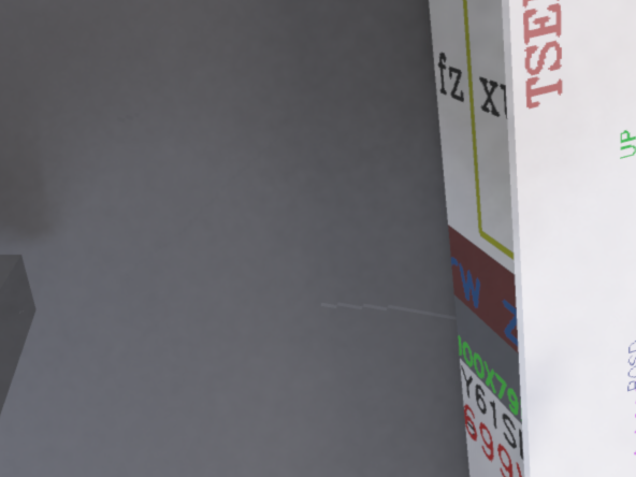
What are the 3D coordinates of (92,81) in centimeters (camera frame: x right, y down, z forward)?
(-3.8, -2.7, 12.8)

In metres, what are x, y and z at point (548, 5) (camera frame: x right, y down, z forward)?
(0.035, -0.035, 0.118)

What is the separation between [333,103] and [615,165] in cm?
5.0

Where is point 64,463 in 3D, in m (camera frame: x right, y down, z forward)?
(-0.051, 0.046, 0.153)

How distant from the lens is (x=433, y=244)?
6.31 inches

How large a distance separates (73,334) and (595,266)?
0.319ft

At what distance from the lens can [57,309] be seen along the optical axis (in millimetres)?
141

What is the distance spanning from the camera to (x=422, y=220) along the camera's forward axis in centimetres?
15.7

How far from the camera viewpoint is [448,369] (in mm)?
173

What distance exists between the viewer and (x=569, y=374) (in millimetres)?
146

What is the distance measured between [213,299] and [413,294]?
4.3cm

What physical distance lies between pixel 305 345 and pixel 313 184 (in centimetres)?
3.5

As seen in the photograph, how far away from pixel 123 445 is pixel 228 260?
0.045 m

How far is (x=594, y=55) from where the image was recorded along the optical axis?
0.405ft

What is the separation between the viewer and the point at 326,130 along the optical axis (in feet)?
0.473

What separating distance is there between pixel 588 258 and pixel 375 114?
47mm

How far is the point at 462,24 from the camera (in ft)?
0.427

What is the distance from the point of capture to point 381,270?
0.159 m
